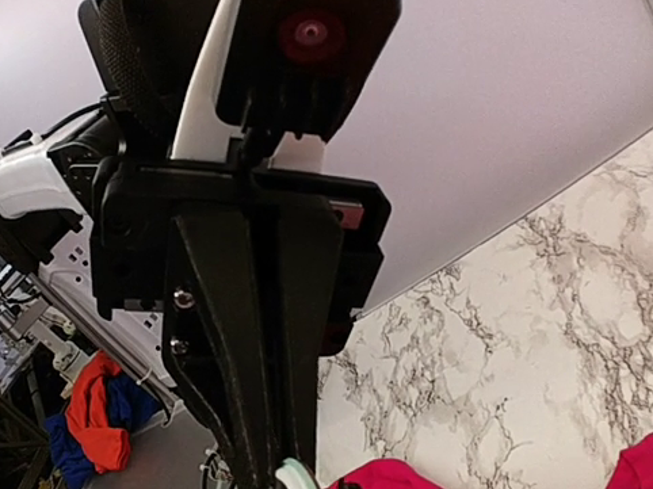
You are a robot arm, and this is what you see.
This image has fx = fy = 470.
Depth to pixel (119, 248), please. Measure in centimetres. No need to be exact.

13 cm

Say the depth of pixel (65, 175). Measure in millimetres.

257 mm

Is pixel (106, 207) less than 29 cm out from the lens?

Yes

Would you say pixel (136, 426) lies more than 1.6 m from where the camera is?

No

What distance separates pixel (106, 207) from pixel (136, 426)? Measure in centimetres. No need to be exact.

80 cm

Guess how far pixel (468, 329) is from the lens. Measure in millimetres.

485 mm

